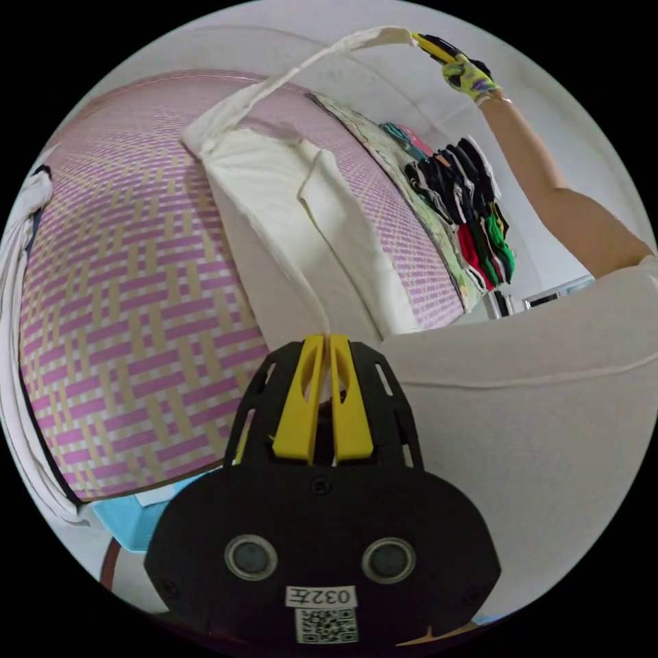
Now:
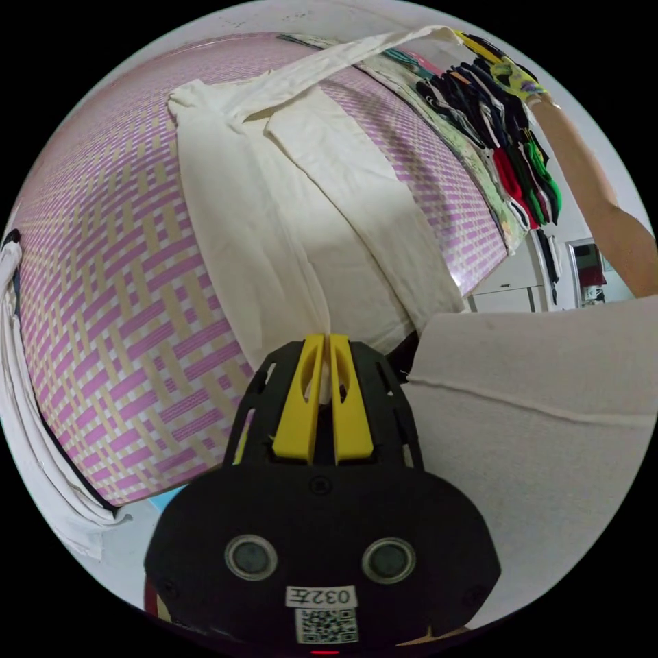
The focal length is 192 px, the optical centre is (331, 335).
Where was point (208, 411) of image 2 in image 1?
[232, 399]
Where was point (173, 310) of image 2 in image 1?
[220, 309]
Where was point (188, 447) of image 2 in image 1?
[201, 435]
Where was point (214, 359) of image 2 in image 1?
[248, 355]
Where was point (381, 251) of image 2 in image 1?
[369, 301]
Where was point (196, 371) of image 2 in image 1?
[230, 362]
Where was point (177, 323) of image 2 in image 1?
[221, 320]
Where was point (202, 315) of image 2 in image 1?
[244, 319]
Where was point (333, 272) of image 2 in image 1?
[338, 310]
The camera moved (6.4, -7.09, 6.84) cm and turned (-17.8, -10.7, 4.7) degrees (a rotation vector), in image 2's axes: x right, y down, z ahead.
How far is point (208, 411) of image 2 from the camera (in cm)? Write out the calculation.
Same point in image 1: (232, 399)
Lens distortion: too large to triangulate
Depth ≈ 18.4 cm
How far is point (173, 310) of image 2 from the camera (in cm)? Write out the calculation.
Same point in image 1: (220, 309)
Lens distortion: too large to triangulate
Depth ≈ 17.0 cm
